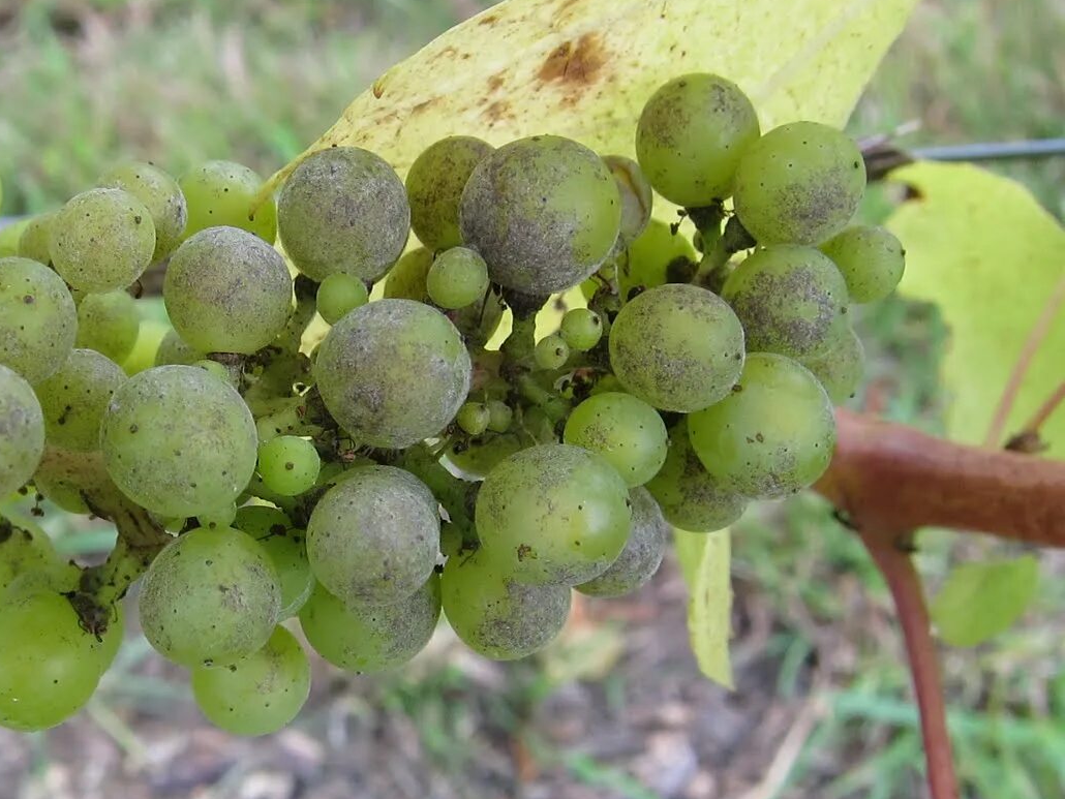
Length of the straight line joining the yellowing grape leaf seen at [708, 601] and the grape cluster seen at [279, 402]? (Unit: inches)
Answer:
roughly 2.8 in
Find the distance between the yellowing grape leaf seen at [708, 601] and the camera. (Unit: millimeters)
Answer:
roughly 221 mm
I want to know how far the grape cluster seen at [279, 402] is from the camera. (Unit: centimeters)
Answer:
roughly 17.0 cm
